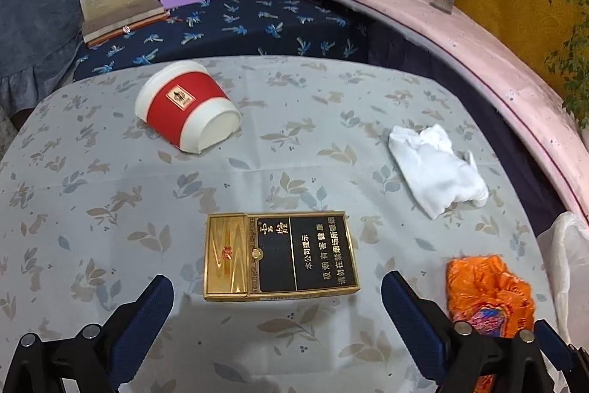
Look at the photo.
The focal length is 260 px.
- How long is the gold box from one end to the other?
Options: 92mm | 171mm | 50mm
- 92mm
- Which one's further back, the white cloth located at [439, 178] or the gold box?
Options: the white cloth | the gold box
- the white cloth
